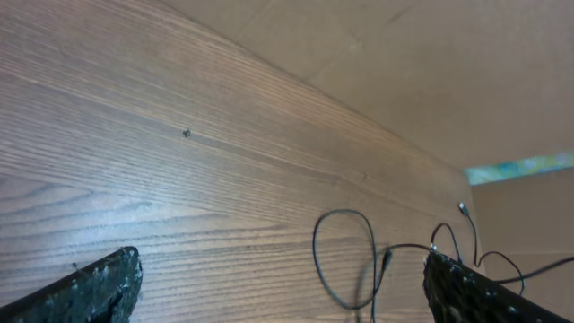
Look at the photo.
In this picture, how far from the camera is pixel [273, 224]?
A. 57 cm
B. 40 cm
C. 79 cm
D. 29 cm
B
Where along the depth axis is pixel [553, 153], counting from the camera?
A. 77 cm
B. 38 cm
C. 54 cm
A
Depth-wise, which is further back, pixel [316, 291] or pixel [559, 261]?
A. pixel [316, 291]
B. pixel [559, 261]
B
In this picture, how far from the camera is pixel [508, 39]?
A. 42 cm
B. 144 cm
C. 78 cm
A
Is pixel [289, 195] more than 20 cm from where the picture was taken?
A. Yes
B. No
A
